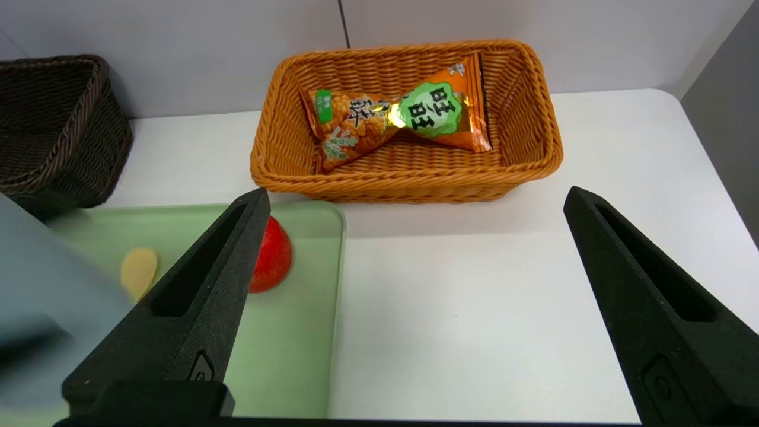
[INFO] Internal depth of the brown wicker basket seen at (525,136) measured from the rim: 7.6 cm
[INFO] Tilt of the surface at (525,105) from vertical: 17°
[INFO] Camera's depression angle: 57°
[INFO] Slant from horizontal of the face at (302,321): 0°
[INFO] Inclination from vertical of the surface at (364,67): 16°
